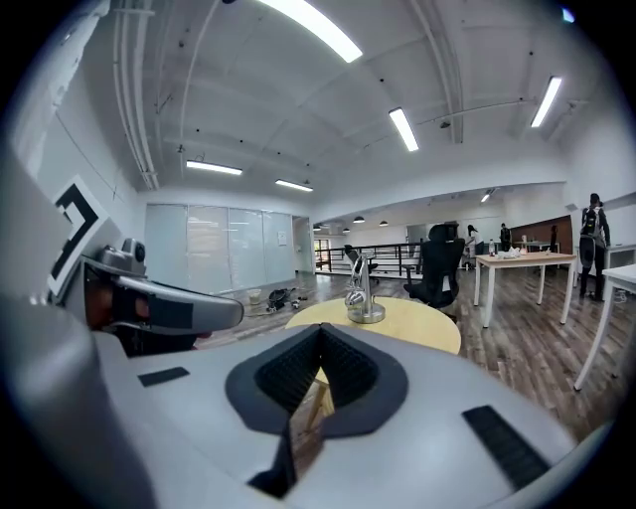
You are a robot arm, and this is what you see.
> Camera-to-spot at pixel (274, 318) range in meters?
2.1 m
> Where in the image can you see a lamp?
(363, 293)
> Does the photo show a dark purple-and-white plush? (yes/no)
no
